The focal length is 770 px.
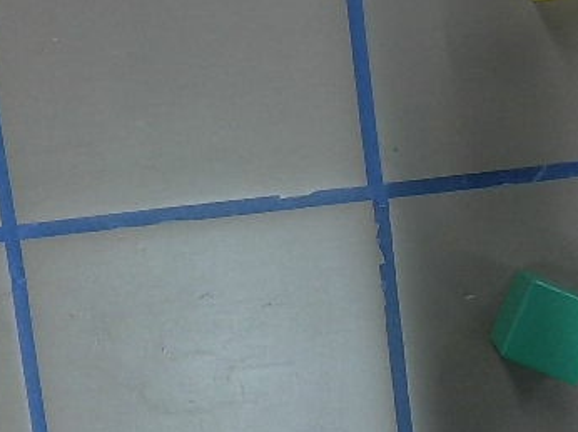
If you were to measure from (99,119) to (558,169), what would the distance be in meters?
0.30

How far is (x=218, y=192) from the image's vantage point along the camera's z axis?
1.674 feet

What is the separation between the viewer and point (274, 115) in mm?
503

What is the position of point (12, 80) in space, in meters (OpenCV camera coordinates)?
(-0.178, -0.087, 0.519)

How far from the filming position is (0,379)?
0.54 metres

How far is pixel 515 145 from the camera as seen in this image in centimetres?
48.8

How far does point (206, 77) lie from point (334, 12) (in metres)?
0.09

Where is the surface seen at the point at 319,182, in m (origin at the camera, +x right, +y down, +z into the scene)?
(0.020, -0.022, 0.503)

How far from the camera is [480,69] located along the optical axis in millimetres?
487

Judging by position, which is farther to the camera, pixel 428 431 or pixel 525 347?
pixel 428 431

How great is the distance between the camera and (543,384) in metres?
0.50

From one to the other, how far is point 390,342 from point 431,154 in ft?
0.42

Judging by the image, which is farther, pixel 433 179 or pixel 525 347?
pixel 433 179

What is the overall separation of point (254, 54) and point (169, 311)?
17.7 cm

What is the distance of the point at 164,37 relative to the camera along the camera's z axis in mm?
506

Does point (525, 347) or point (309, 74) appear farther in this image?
point (309, 74)

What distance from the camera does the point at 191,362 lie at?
52.1 cm

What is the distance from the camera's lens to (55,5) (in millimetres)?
512

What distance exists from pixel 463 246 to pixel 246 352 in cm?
16.0

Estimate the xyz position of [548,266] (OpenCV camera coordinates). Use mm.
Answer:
(168, 33, 491)

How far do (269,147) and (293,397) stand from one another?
167mm
